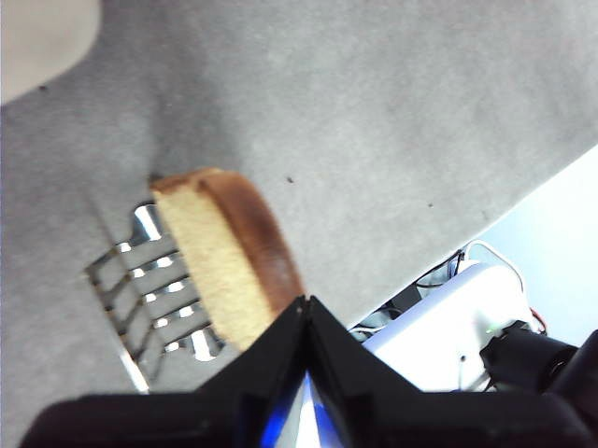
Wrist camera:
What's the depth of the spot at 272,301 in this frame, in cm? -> 17 centimetres.
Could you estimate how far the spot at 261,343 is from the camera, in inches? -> 4 inches.
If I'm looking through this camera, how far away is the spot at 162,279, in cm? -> 29 centimetres.
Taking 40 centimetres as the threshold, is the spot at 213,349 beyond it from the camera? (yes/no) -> No.
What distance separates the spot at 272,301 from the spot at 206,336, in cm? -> 15 centimetres.
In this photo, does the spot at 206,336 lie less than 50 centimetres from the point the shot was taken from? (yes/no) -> Yes.
